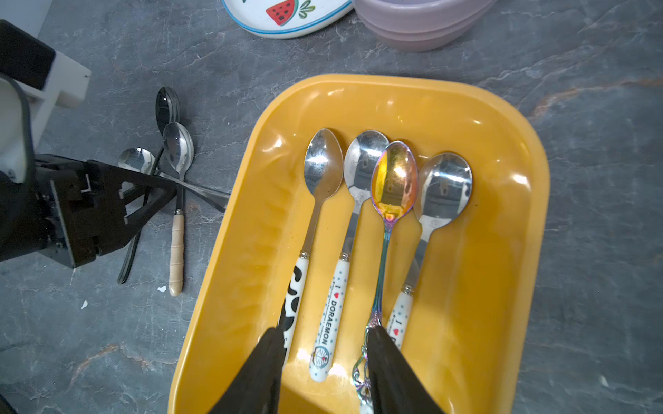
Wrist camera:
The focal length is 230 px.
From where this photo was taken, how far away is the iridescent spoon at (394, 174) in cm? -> 16.8cm
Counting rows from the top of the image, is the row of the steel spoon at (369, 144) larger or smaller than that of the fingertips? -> smaller
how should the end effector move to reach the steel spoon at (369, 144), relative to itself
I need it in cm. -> right 3.3cm, up 4.8cm and forward 11.6cm
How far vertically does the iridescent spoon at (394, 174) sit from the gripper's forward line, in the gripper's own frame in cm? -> up 3.2cm
